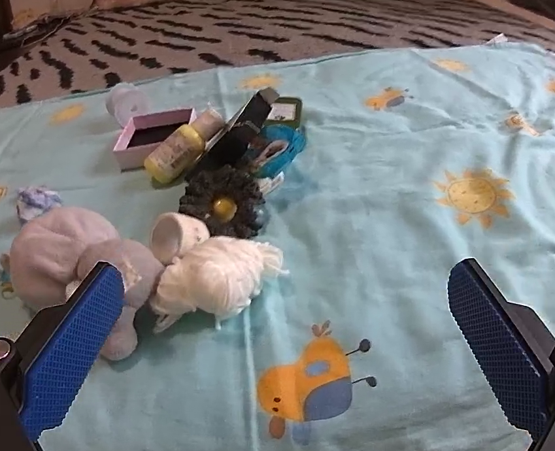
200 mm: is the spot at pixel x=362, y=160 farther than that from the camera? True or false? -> True.
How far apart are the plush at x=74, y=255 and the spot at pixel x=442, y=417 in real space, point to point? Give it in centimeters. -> About 21.2 cm, straight-line.
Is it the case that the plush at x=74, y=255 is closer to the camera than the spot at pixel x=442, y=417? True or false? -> False.
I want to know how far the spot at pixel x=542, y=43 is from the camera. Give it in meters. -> The depth is 0.631 m.
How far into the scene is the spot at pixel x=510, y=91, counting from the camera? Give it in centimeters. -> Depth: 44.3 cm.
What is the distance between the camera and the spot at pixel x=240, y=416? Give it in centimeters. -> Estimated at 18.2 cm.
